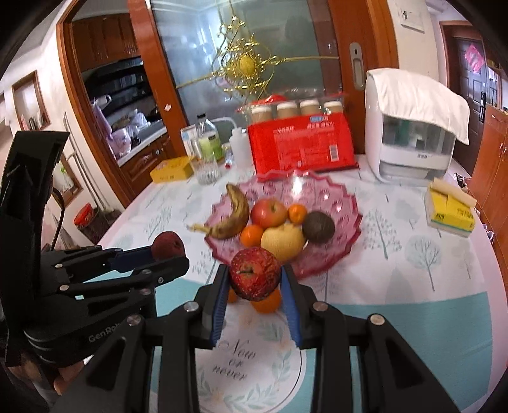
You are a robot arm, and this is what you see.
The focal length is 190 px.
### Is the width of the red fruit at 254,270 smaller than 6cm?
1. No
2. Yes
2

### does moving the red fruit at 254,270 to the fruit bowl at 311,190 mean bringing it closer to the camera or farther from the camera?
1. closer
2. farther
2

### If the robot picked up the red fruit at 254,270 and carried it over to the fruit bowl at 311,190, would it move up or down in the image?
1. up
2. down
1

